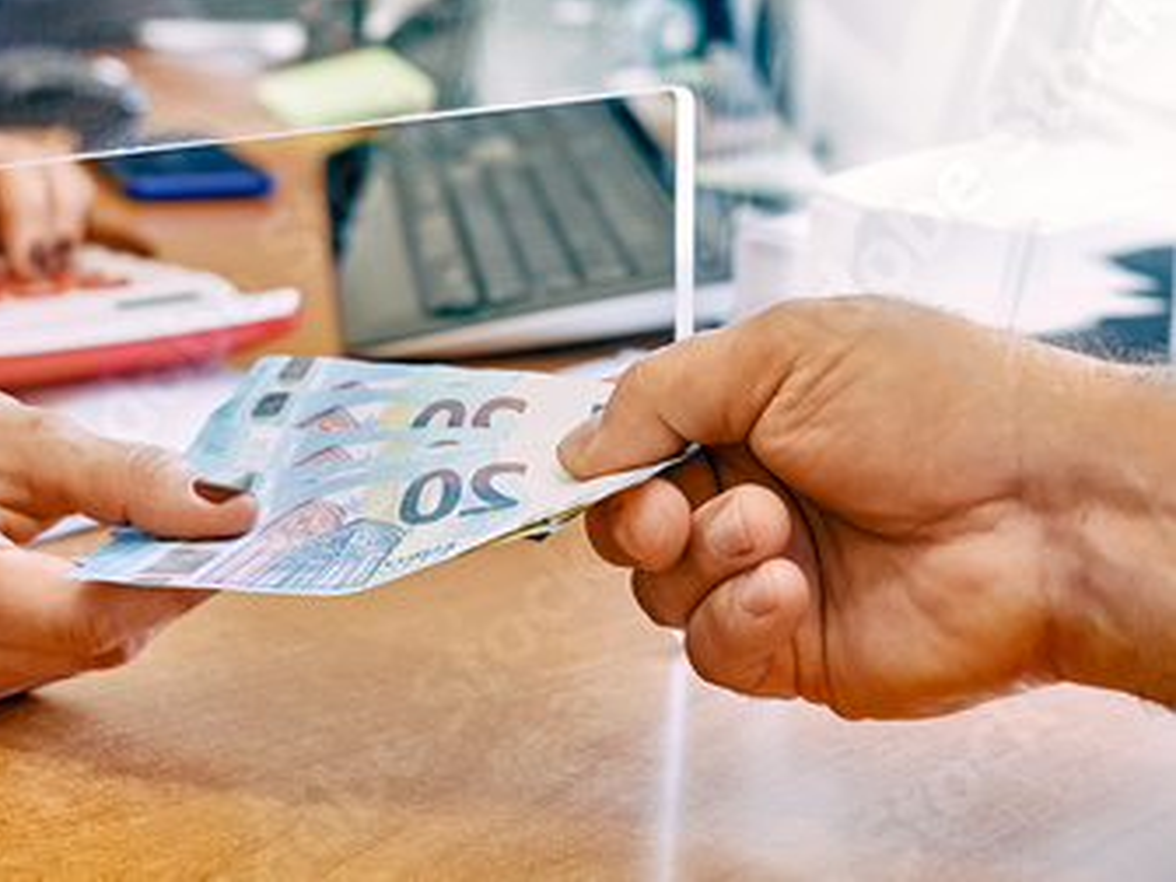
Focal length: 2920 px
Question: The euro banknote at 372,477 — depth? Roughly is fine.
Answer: Approx. 64 centimeters.

